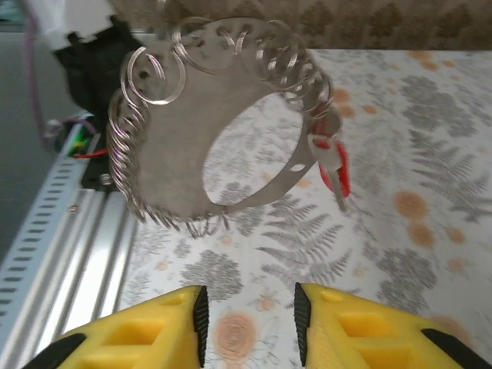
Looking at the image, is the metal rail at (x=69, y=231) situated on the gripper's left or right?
left
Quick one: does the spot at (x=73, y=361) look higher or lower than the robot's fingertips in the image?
lower
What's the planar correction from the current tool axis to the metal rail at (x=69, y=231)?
20.1 centimeters left, 11.8 centimeters down
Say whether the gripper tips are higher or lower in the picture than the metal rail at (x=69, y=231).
lower
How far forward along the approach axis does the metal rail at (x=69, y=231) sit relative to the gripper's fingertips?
21.4 centimeters
